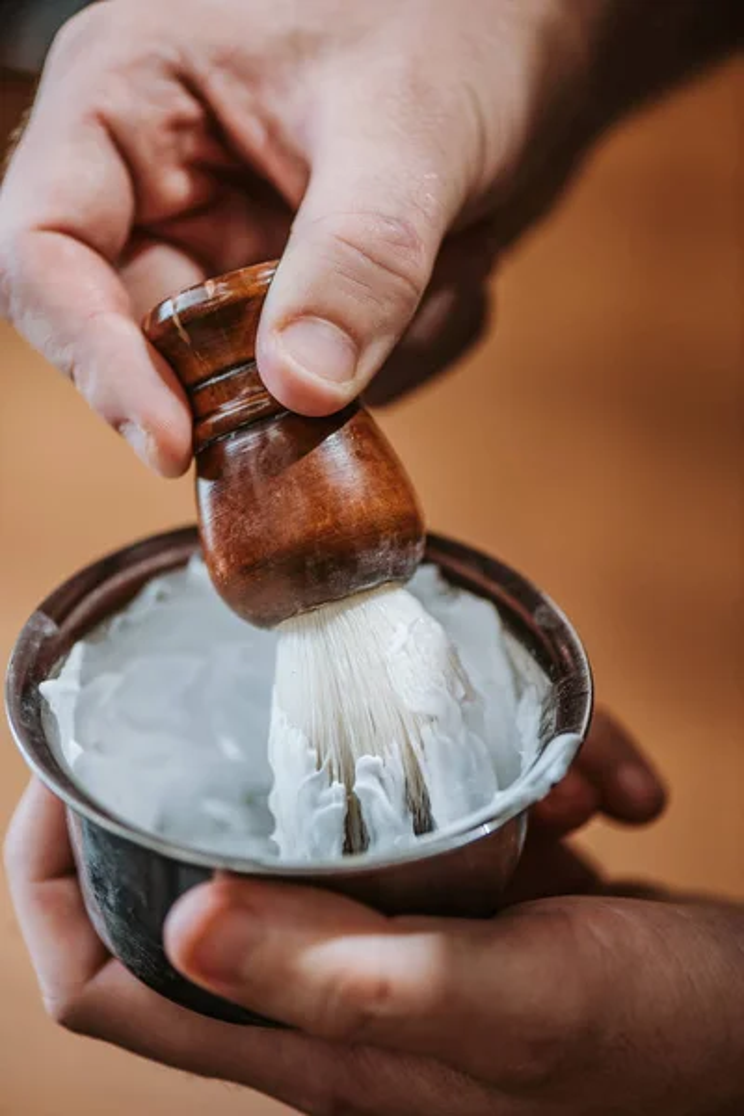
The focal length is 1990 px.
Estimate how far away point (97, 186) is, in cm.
39.7
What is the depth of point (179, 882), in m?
0.31
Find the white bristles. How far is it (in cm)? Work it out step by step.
Location: (365, 711)
Edge pixels: (346, 850), (387, 586)
Apparent size = sqrt((387 - 346)**2 + (850 - 586)**2) = 267 px
Physical size ~ 4.5 cm
Depth = focal length * physical size / apparent size = 1990 * 4.5 / 267 = 33.5 cm
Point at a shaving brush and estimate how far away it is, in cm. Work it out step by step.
Location: (311, 571)
Edge pixels: (216, 281), (417, 828)
Apparent size = sqrt((417 - 216)**2 + (828 - 281)**2) = 583 px
Physical size ~ 9.7 cm
Depth = focal length * physical size / apparent size = 1990 * 9.7 / 583 = 33.1 cm
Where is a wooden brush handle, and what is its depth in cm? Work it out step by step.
Location: (281, 469)
Edge pixels: (185, 291), (348, 596)
Apparent size = sqrt((348 - 185)**2 + (596 - 291)**2) = 346 px
Physical size ~ 5.7 cm
Depth = focal length * physical size / apparent size = 1990 * 5.7 / 346 = 32.8 cm
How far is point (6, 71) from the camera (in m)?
0.46
